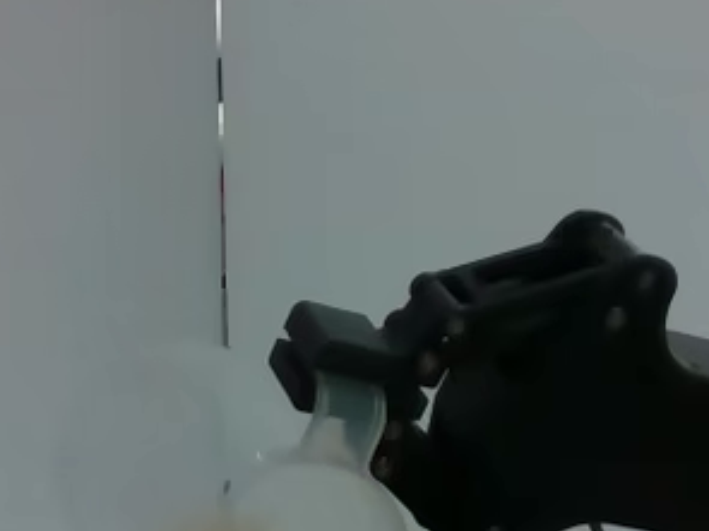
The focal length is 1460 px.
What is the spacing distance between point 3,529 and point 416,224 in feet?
1.133

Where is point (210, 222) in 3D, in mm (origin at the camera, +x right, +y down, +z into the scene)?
(-98, -30, 1005)

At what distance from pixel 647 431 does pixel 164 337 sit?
23.70 inches

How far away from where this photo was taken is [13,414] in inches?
30.79

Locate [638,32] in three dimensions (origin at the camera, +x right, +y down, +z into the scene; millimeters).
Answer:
(164, -136, 905)

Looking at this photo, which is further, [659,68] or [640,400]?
[659,68]

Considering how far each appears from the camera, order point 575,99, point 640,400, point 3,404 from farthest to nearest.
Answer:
point 575,99, point 3,404, point 640,400

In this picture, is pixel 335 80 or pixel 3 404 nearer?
pixel 3 404

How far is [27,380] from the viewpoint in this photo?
79.6 centimetres

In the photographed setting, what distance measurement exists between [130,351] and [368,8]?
0.274 m

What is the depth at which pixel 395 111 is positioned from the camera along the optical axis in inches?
38.17

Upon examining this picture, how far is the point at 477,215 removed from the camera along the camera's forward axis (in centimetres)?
94.8

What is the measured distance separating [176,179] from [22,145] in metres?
0.177

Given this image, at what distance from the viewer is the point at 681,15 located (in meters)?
0.894

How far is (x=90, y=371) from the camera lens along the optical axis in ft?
2.803

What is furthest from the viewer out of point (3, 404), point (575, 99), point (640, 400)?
point (575, 99)

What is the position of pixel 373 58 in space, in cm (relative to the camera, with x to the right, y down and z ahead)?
(1.1, -13.4, 97.5)

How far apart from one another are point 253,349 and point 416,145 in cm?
18.0

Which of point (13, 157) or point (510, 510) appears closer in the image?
point (510, 510)

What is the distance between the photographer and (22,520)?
785 mm

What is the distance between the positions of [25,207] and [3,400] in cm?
10.8

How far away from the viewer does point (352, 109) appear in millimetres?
983

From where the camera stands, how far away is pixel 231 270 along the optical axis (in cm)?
102.1
